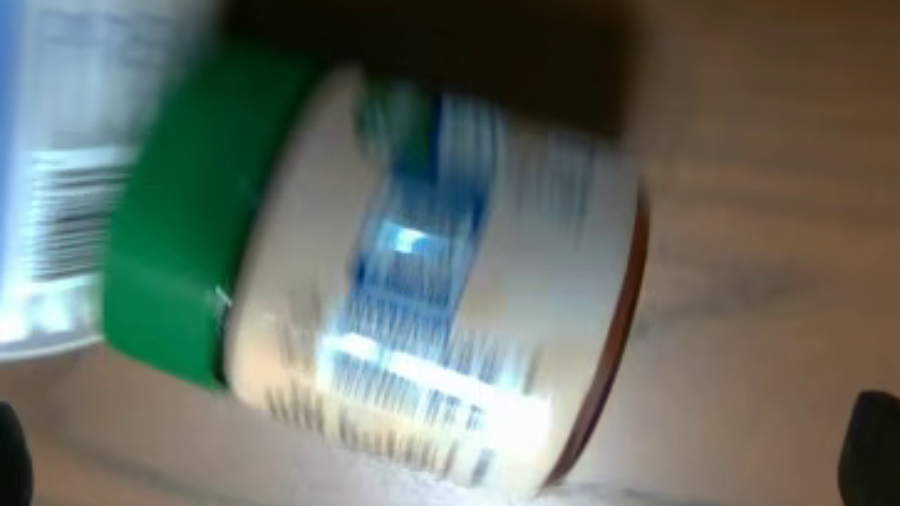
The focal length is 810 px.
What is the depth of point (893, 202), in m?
0.175
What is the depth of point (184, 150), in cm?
12.9
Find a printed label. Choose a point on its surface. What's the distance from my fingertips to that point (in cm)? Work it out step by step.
Where the fingertips would meet: at (419, 473), depth ≈ 9.5 cm
Printed label: at (437, 259), depth ≈ 11.9 cm
Forward = object depth − fingertip depth = 11.9 − 9.5 = 2.4 cm
Right of the fingertips ≈ 0.3 cm
Down from the fingertips ≈ -2.3 cm
Distance = √(forward² + right² + down²) = √(2.4² + 0.3² + (-2.3)²) = 3.3 cm
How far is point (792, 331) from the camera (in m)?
0.185
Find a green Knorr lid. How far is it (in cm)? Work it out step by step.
Location: (226, 117)
Opposite edges: (148, 363), (248, 49)
Apparent span = √((248 − 148)² + (363 − 49)²) = 330 px
True span ≈ 5.6 cm
Distance = focal length × true span / apparent span = 810 × 5.6 / 330 = 13.7 cm
